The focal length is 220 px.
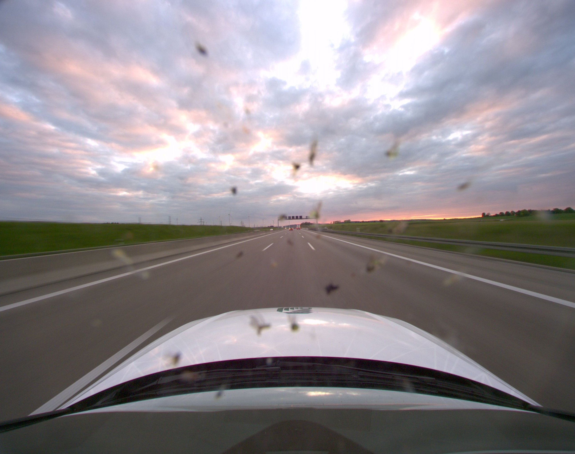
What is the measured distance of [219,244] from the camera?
19.7 m

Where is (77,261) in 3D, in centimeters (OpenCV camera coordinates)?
(-698, 114, 703)

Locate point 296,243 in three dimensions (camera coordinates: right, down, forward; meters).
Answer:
(0.46, 1.64, 20.64)

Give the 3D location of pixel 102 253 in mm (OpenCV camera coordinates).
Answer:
(-6973, 1028, 7928)

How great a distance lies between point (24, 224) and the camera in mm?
26061

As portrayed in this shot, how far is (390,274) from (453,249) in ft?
25.9

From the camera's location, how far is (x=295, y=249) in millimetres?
14901

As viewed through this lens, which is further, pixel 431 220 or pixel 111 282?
pixel 431 220

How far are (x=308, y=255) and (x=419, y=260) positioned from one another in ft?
16.8

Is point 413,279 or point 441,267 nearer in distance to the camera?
point 413,279

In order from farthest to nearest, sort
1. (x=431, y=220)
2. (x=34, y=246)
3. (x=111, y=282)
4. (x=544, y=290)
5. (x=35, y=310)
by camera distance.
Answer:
1. (x=34, y=246)
2. (x=431, y=220)
3. (x=111, y=282)
4. (x=544, y=290)
5. (x=35, y=310)

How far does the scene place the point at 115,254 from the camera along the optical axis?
335 inches

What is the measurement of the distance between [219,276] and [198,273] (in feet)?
3.61

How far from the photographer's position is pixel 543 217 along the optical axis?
10898 mm

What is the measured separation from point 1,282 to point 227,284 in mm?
5255

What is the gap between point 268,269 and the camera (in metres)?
7.83

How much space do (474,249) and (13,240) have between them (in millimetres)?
40522

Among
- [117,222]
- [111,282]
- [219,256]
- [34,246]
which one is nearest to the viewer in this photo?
[111,282]

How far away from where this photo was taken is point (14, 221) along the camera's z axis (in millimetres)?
25477

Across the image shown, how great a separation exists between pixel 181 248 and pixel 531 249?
54.3ft

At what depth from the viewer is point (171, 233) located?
52.0m

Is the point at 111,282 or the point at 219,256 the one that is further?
the point at 219,256

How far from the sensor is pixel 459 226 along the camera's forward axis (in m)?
15.9
